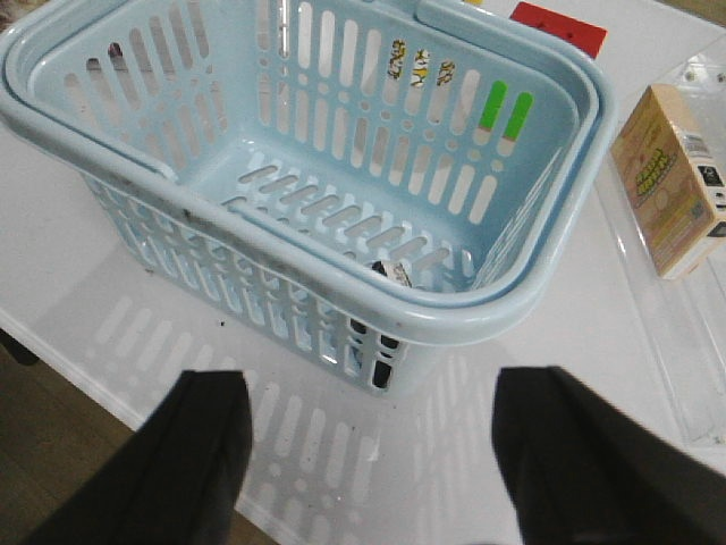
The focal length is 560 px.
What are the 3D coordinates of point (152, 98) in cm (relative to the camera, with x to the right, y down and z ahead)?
(-15.0, -11.7, 40.8)

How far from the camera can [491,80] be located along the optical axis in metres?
0.375

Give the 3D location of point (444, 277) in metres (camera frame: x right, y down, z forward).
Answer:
(0.070, 0.015, 0.464)

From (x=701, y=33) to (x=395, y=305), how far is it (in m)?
0.712

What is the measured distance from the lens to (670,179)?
470 mm

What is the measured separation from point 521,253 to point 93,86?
11.03 inches

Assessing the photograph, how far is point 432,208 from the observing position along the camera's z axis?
48.3 cm

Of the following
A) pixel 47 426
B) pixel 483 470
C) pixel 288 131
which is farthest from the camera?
pixel 47 426

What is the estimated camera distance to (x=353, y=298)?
0.236m

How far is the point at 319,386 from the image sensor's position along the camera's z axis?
407 millimetres

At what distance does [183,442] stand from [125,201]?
0.906 ft

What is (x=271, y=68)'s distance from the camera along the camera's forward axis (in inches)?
18.28

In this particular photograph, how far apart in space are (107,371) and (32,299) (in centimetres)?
8.8

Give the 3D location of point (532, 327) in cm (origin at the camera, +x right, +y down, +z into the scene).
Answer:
(14.0, 5.5, 45.3)

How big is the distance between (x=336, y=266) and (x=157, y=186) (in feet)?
0.304

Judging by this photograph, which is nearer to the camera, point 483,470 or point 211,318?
point 483,470

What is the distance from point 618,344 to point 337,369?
9.11 inches

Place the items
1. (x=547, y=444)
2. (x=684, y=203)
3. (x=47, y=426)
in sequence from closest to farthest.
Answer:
(x=547, y=444)
(x=684, y=203)
(x=47, y=426)

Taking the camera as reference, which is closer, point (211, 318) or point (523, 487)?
point (523, 487)

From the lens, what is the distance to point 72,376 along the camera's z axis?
39.6 cm

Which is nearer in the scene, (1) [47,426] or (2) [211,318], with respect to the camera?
(2) [211,318]

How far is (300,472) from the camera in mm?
373

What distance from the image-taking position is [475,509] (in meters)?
0.371
